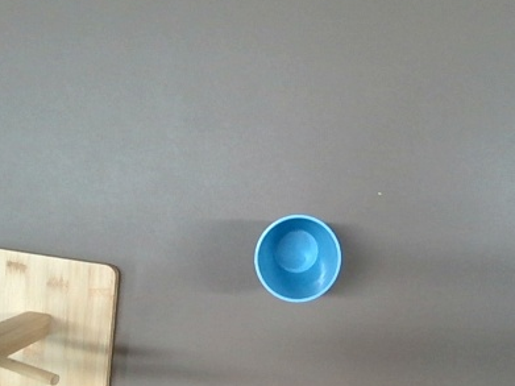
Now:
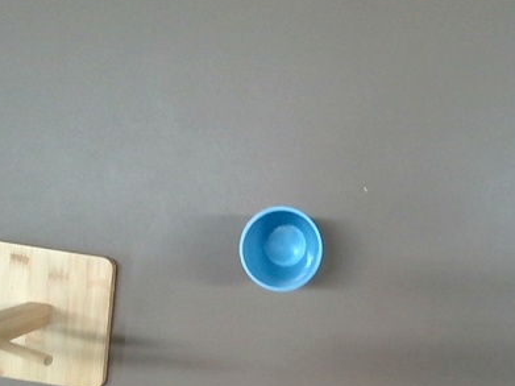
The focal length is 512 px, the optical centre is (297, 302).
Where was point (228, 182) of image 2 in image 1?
[237, 185]
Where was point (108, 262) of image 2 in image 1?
[111, 270]
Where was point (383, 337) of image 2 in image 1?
[397, 346]
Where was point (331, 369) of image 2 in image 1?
[343, 378]
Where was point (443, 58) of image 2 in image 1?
[460, 57]
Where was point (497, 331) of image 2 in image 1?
[512, 338]
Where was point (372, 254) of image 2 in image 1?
[386, 261]
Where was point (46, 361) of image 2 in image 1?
[52, 381]
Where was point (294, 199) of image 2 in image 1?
[306, 203]
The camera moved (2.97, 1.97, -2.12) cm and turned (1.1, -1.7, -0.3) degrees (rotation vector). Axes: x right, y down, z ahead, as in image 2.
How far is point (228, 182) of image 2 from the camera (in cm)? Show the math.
In image 1: (237, 185)
Lens distortion: small
Without the rotation = (237, 185) rotated by (-1.1, 1.7, 0.3) degrees = (253, 195)
Shift in x = 253 - 228 = 25 px
Pixels from centre = 253 - 297 = -44 px
Depth = (focal length * move right - pixels from centre * move ahead) / shift = (512 * 2.97 - (-44) * (-2.12)) / 25 = (1520.64 - 93.28) / 25 = 1427.36 / 25 = 57.1 cm
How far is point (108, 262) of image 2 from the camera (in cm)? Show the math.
In image 1: (111, 270)
Lens distortion: small
Without the rotation = (111, 270) rotated by (-1.1, 1.7, 0.3) degrees = (128, 279)
Shift in x = 128 - 108 = 20 px
Pixels from centre = 128 - 297 = -169 px
Depth = (focal length * move right - pixels from centre * move ahead) / shift = (512 * 2.97 - (-169) * (-2.12)) / 20 = (1520.64 - 358.28) / 20 = 1162.36 / 20 = 58.1 cm
